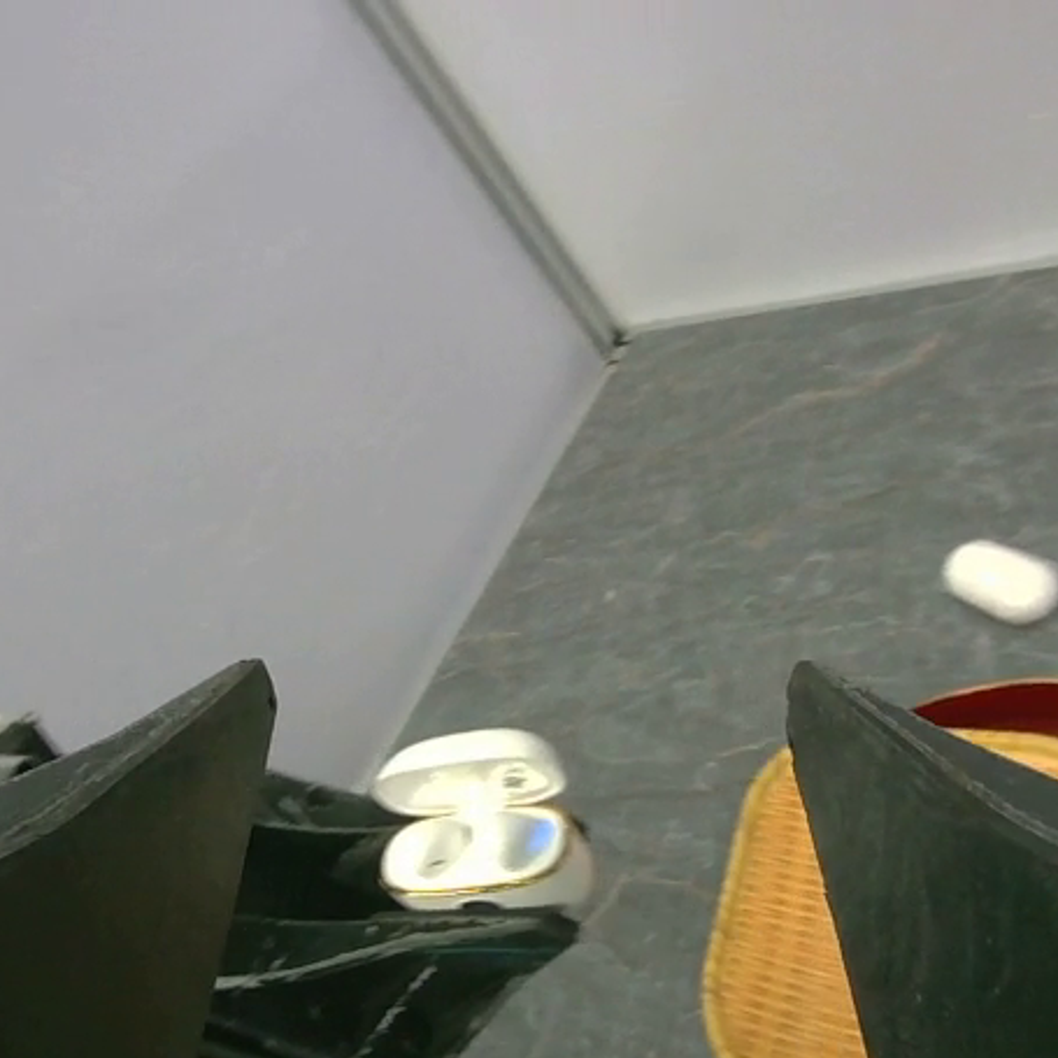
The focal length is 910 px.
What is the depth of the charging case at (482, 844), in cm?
22.8
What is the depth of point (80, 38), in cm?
64.6
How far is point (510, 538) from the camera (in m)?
0.867
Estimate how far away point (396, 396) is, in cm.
85.0
